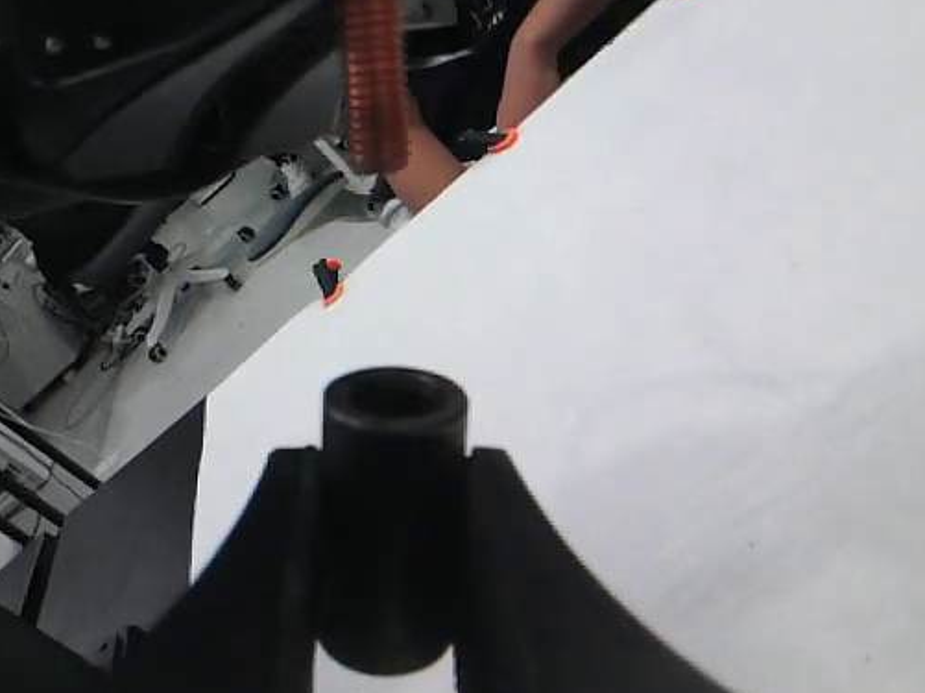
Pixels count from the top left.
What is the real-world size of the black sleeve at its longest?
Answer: 3.6 centimeters.
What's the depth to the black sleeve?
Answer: 10.4 centimeters.
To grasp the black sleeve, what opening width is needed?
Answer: 1.7 centimeters.
